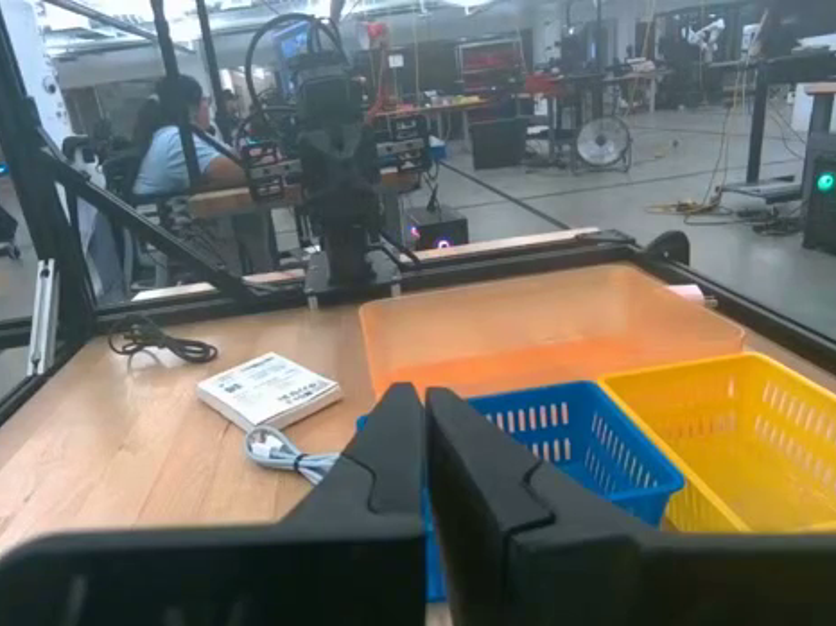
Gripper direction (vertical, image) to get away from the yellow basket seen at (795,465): up.
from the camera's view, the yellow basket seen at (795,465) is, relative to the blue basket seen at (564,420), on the right.
